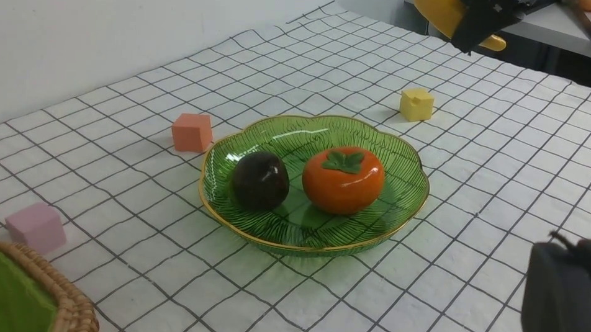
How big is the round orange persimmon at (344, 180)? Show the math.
Physical size ≈ 8.7 cm
Edges: (302, 180), (384, 180)
Size in the image = 384 − 302 = 82 px
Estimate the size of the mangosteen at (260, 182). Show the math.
Physical size ≈ 6.4 cm
Edges: (260, 151), (260, 210)
Size in the image = 210 − 151 = 59 px
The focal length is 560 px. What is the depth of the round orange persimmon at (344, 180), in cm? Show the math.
Distance = focal length × physical size ÷ size in the image = 560 × 8.7 ÷ 82 = 59.4 cm
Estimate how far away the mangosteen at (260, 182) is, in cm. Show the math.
Distance = focal length × physical size ÷ size in the image = 560 × 6.4 ÷ 59 = 60.7 cm
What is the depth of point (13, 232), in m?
0.541
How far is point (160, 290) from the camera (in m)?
0.524
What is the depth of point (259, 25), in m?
1.103
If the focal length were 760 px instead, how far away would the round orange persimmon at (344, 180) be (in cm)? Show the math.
Distance = focal length × physical size ÷ size in the image = 760 × 8.7 ÷ 82 = 80.6 cm
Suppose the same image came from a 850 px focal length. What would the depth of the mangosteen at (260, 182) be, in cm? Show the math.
Distance = focal length × physical size ÷ size in the image = 850 × 6.4 ÷ 59 = 92.2 cm
